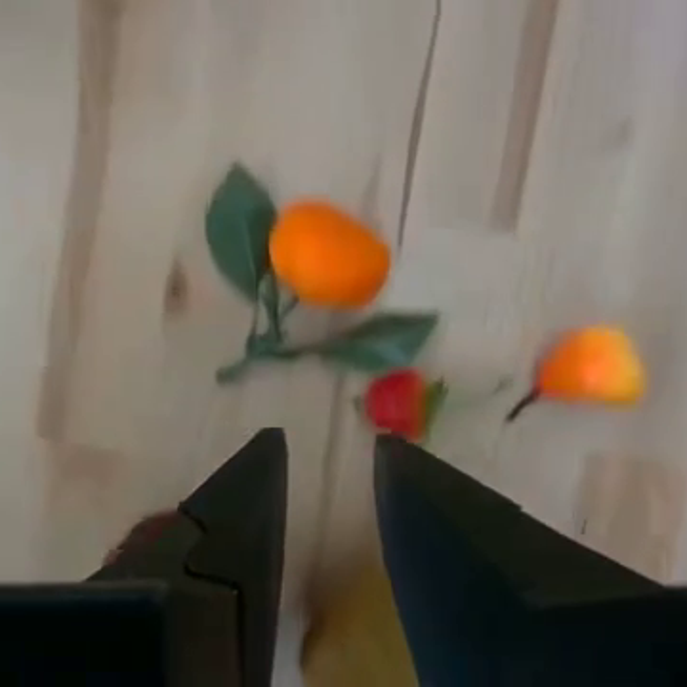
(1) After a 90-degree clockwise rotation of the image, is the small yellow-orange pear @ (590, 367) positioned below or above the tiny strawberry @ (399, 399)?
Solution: Below.
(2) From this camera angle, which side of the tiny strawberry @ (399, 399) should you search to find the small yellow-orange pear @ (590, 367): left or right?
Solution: Right.
